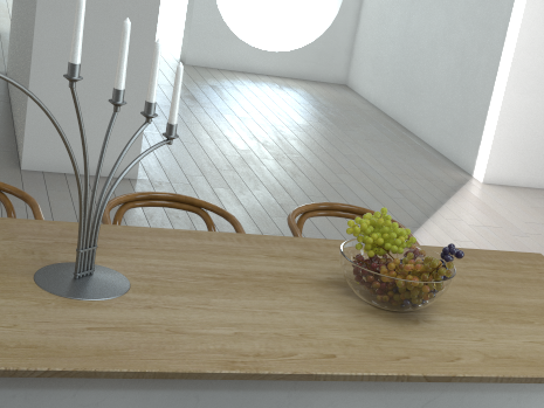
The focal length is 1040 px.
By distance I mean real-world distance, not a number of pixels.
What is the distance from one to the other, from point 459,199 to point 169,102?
2740 mm

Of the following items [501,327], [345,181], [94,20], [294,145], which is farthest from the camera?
[294,145]

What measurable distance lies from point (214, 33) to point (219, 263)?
757 cm

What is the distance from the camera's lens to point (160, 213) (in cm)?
611

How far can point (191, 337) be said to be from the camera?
2732 millimetres

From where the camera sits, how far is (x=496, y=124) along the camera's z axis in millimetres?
7952

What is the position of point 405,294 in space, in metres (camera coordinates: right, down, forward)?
(0.39, 0.26, 2.97)

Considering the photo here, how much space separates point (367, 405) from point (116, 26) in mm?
4066

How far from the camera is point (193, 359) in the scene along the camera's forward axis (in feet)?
8.57

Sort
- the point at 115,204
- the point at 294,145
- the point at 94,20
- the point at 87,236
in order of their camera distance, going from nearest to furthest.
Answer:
the point at 87,236, the point at 115,204, the point at 94,20, the point at 294,145

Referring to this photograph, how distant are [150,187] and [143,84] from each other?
63 cm

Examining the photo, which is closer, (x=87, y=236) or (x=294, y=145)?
(x=87, y=236)

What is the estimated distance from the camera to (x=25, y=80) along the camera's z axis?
6.65 m

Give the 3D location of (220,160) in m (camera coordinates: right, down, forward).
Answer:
(-0.36, -0.30, 7.41)

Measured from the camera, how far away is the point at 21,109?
6779mm

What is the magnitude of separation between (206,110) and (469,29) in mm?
2296

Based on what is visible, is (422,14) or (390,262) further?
(422,14)

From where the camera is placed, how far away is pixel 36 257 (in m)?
3.08

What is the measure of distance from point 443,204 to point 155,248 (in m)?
4.33

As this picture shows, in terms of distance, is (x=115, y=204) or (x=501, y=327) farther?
(x=115, y=204)

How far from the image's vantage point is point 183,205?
13.5 ft

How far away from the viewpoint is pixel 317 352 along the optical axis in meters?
2.76

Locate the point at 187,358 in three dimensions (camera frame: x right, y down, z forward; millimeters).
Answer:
(-210, 387, 2613)
